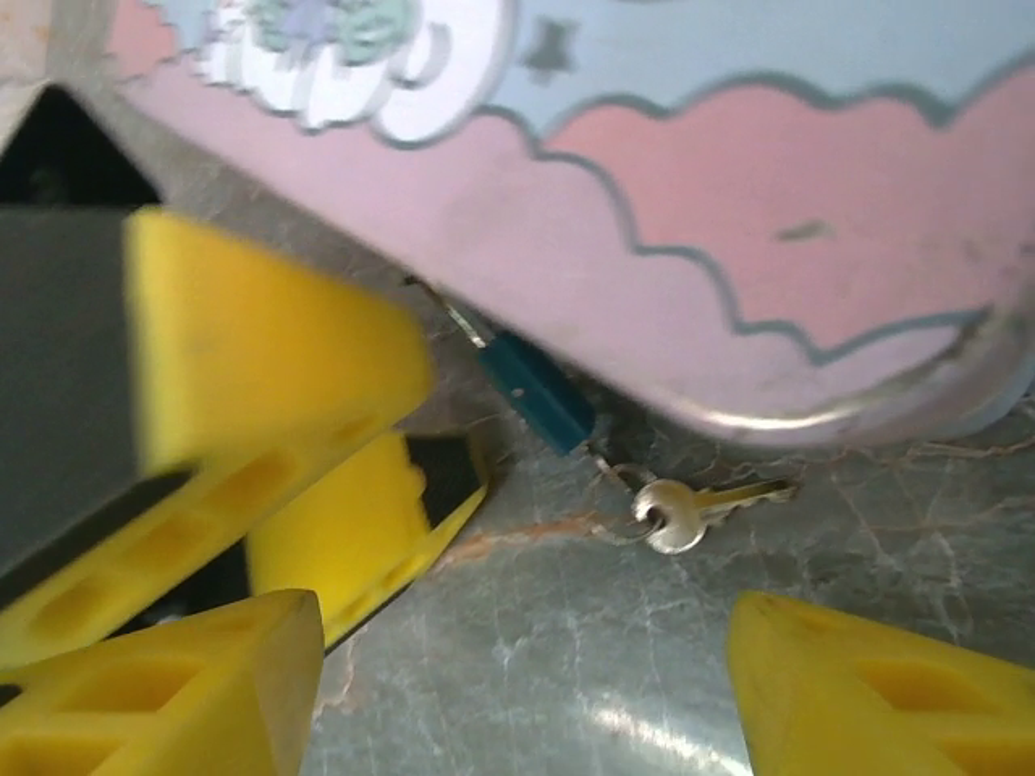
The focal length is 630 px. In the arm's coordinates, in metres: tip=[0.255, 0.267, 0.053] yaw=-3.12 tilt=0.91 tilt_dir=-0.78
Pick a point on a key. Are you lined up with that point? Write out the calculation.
Key: at (692, 510)
Spot straight below the gripper: (661, 586)
Error right in the image ~ 0.010 m
Error up in the image ~ 0.015 m
Image right, in the arm's axes = (cos(yaw), sin(yaw)) = (cos(-3.12), sin(-3.12)) = (-1.000, -0.022)
Image up, in the arm's axes = (-sin(yaw), cos(yaw)) = (0.022, -1.000)
Move = error right * image right + error up * image up = 0.010 * (-1.000, -0.022) + 0.015 * (0.022, -1.000) = (-0.010, -0.015) m
Goal = tip + move = (0.255, 0.267) + (-0.010, -0.015) = (0.245, 0.252) m
Length of the move = sqrt((-0.010)**2 + (-0.015)**2) = 0.018 m
Lined up (within 0.02 m)? 0.018 < 0.02, so yes
